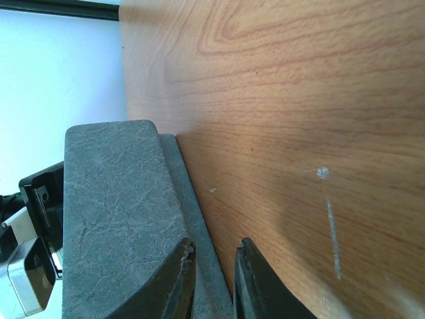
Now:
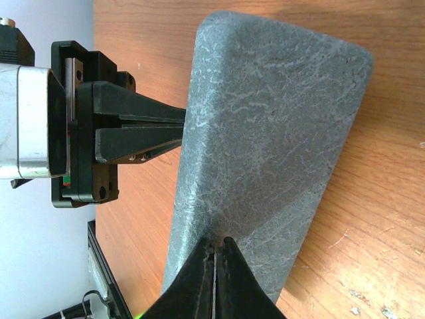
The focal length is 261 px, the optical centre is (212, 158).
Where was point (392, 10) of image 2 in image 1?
[192, 112]
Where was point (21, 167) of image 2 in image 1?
moved
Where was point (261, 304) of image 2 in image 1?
on the gripper
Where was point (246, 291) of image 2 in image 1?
on the gripper
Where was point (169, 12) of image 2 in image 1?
[146, 110]
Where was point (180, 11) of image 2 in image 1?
[148, 109]
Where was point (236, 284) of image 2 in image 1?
on the gripper
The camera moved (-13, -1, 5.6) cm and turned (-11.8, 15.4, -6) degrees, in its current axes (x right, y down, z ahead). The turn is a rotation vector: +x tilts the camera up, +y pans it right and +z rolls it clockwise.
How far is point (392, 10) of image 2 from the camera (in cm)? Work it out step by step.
Match in image 1: (192, 112)
Lens distortion: small
Corrected for the turn = (192, 112) rotated by (11.8, -15.4, 6) degrees = (123, 43)
Disparity in x = 123 - 392 = -269 px
Pixels from centre = 123 - 212 = -89 px
Depth = (focal length * move right - pixels from centre * move ahead) / disparity = (261 * (-13) - (-89) * 5.6) / (-269) = (-3393 - (-498.4)) / (-269) = -2894.6 / (-269) = 10.8 cm
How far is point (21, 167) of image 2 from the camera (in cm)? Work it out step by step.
Match in image 1: it moved, so can't triangulate
Depth: about 9.2 cm
